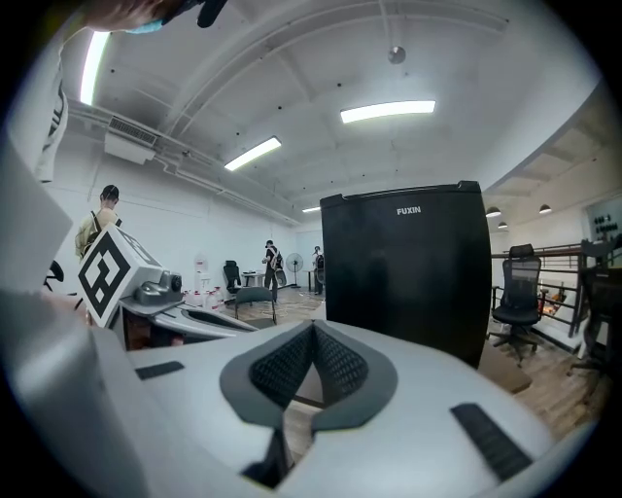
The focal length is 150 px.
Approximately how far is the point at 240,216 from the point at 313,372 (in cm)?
465.5

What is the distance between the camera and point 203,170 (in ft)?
8.952

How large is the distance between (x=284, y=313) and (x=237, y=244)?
2.456m

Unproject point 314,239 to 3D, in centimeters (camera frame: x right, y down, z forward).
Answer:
(1.5, -39.5, 596.6)

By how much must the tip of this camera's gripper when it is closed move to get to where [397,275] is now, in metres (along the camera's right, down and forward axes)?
(0.191, 0.005, 0.189)

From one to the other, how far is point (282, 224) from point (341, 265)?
19.662 ft

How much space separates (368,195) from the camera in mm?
325

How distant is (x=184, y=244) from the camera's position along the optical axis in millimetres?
2664

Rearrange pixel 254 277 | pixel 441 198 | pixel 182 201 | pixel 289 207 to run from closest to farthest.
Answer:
pixel 441 198
pixel 182 201
pixel 254 277
pixel 289 207

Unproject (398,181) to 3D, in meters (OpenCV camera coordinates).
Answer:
(3.078, -2.470, 4.633)

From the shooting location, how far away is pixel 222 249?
3556mm

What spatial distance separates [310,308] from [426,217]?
3378mm

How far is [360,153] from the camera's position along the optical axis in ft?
11.447

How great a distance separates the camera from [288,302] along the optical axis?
384.2 cm

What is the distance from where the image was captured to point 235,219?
4.030 m

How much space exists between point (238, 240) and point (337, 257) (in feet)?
14.410

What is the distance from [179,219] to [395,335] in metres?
4.027

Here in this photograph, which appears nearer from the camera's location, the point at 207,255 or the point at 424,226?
the point at 424,226

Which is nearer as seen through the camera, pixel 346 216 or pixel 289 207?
pixel 346 216

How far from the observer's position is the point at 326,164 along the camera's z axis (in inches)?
158.73

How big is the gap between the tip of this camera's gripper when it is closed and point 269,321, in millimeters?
1764

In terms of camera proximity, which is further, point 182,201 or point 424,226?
point 182,201

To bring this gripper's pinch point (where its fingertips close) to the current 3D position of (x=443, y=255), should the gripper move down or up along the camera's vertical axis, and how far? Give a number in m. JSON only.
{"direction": "up", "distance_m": 0.040}

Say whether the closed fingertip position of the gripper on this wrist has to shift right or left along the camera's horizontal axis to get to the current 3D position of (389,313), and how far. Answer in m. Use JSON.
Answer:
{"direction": "right", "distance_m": 0.177}

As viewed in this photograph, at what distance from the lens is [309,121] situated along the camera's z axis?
8.023 ft

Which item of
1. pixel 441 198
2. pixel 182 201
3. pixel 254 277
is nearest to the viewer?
pixel 441 198

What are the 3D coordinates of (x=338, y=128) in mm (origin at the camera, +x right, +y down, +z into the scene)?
(538, -2636, 2667)
